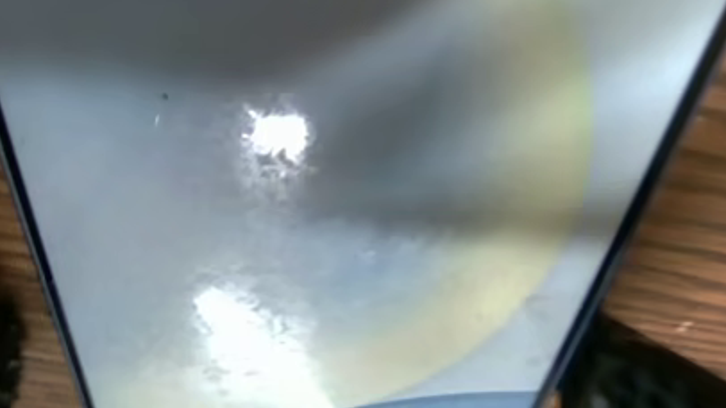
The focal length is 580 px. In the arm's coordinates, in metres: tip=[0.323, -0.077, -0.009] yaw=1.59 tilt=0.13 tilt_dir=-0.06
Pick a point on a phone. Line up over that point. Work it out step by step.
Phone: pixel (346, 24)
Where the gripper would land: (292, 335)
Gap right in the image ≈ 0.005 m
Gap up in the image ≈ 0.055 m
Image right, in the arm's axes = (cos(yaw), sin(yaw)) = (cos(1.59), sin(1.59)) = (-0.019, 1.000)
Image up, in the arm's axes = (-sin(yaw), cos(yaw)) = (-1.000, -0.019)
Move = gap right · image right + gap up · image up = 0.005 · (-0.019, 1.000) + 0.055 · (-1.000, -0.019) = (-0.055, 0.004) m
Target = tip + move = (0.323, -0.077) + (-0.055, 0.004) = (0.268, -0.073) m
Length of the move = √((-0.055)² + 0.004²) = 0.055 m
Lined up before moving (within 0.02 m)? 0.055 ≥ 0.02, so no
